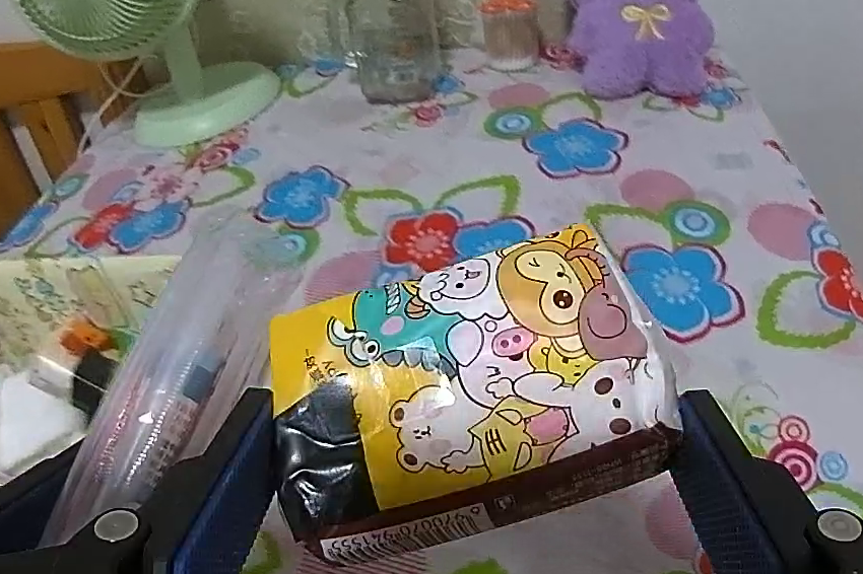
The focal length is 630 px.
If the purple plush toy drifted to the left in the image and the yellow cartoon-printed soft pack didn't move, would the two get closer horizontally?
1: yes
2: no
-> 1: yes
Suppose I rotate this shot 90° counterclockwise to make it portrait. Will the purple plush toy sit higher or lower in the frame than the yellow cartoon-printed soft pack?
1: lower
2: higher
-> 2: higher
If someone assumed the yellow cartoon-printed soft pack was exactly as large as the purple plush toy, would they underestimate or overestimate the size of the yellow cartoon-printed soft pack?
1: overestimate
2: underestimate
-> 1: overestimate
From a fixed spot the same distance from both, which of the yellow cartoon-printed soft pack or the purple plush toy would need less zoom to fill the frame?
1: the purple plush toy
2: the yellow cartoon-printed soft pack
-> 1: the purple plush toy
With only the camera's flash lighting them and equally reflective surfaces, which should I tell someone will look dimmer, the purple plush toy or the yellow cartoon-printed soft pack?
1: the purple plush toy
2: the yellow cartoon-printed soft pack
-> 1: the purple plush toy
